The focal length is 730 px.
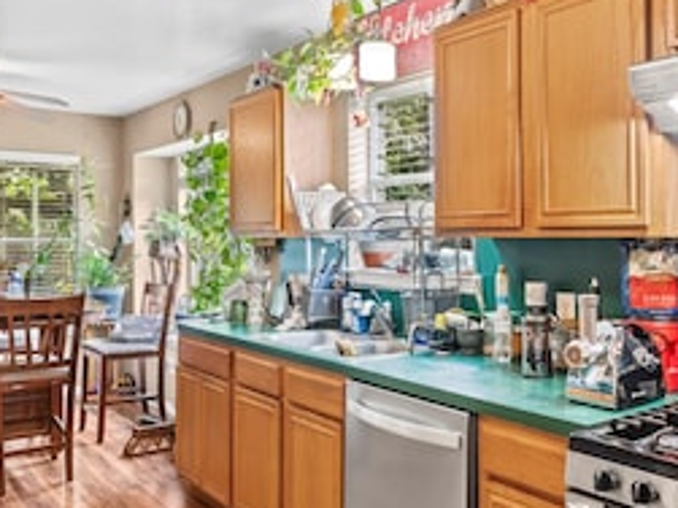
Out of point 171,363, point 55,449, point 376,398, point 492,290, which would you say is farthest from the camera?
point 171,363

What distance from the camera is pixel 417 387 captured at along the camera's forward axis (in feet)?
7.38

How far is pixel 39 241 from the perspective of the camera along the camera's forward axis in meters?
6.79

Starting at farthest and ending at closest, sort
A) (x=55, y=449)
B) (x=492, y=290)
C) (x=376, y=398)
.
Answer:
(x=55, y=449) > (x=492, y=290) > (x=376, y=398)

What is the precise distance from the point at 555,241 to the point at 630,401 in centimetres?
85

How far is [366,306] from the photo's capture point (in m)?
3.44

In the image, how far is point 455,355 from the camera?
2773 millimetres

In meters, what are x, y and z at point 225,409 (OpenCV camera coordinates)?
(-0.50, 0.71, 3.46)

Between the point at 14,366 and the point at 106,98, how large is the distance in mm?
2727

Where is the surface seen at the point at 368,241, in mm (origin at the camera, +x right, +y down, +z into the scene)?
(167, -63, 3617)

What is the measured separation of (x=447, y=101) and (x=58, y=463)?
11.0 feet

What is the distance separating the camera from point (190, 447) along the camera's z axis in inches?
151

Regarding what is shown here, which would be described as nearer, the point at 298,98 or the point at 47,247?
the point at 298,98

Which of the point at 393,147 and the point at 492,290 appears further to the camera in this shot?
the point at 393,147

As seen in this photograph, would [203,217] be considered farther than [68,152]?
No

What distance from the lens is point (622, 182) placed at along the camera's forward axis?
6.67 feet

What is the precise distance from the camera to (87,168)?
6.92m

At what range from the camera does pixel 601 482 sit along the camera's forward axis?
1.63 m

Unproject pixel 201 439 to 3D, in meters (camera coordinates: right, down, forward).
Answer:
(-0.65, 0.90, 3.72)

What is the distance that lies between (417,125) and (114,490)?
8.29 ft

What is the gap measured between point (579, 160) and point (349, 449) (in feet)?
4.10

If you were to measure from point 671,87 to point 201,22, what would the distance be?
2878 millimetres

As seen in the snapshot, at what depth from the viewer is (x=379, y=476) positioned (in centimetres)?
241
